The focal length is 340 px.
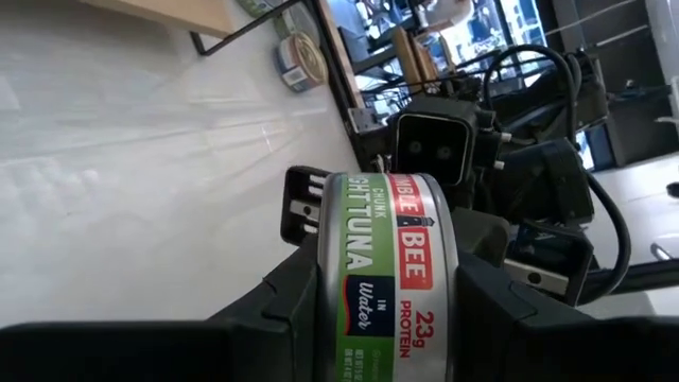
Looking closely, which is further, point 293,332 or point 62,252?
point 62,252

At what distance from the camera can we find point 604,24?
3.42 meters

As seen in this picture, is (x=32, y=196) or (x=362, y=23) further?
(x=362, y=23)

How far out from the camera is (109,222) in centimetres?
23.2

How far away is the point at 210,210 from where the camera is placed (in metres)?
0.31

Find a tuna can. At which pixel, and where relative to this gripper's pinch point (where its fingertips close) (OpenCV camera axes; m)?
(387,280), offset (0.000, 0.001, -0.029)

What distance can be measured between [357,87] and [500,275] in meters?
0.73

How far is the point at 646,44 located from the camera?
3.35 m

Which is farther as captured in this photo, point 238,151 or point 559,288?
point 238,151

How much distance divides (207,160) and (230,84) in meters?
0.11

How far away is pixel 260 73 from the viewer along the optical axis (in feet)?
1.50

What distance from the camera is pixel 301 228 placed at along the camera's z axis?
24.0cm

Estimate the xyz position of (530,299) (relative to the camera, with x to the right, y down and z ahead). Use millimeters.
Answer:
(36, 20, 65)

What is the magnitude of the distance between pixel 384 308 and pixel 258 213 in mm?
309

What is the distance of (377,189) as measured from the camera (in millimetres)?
99

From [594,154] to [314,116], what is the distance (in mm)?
4298

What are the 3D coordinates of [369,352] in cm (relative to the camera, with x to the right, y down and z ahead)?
(0.6, 3.6, 7.8)

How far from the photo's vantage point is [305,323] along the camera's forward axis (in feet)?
0.23
